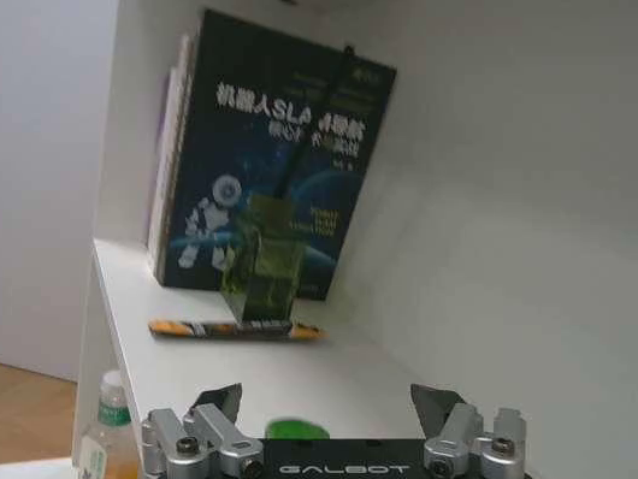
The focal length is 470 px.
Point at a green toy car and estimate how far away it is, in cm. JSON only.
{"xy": [293, 429], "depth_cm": 27.2}
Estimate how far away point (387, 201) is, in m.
0.466
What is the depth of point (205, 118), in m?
0.434
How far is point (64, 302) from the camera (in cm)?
206.1
